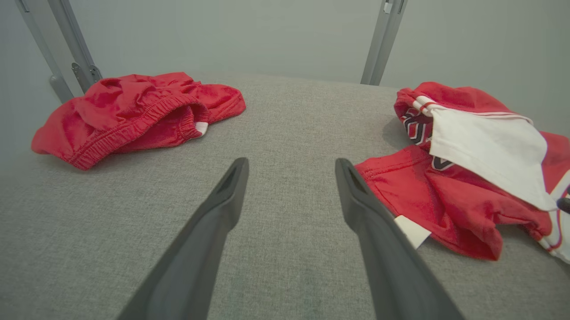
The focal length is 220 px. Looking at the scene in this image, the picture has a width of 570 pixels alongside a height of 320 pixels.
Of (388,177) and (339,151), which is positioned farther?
(339,151)

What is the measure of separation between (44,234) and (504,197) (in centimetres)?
35.8

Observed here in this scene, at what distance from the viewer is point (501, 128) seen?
205mm

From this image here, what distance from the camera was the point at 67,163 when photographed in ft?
0.678

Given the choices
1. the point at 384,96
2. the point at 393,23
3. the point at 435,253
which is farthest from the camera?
the point at 393,23

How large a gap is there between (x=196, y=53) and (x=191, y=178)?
571mm

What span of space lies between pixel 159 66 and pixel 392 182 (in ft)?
2.412

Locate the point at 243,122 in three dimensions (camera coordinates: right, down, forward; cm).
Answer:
(-5.0, -3.7, 26.8)

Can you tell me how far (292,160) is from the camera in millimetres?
225

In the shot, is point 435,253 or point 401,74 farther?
point 401,74

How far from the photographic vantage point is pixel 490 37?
0.579 m

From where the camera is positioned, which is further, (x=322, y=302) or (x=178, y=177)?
(x=178, y=177)

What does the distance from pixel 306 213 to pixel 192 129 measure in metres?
0.143

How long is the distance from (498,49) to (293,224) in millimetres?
821

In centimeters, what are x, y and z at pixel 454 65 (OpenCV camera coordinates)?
(50.5, -26.2, 63.2)

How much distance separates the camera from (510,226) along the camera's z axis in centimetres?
18.1

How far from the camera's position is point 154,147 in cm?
22.0

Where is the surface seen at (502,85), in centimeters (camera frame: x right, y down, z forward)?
(68.8, -21.5, 65.9)

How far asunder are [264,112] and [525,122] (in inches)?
11.21

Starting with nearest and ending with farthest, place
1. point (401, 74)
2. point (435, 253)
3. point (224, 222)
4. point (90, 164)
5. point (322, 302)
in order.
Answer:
point (224, 222), point (322, 302), point (435, 253), point (90, 164), point (401, 74)

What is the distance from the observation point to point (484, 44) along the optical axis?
591 mm

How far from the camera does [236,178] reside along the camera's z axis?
0.092 meters

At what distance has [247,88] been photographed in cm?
34.3
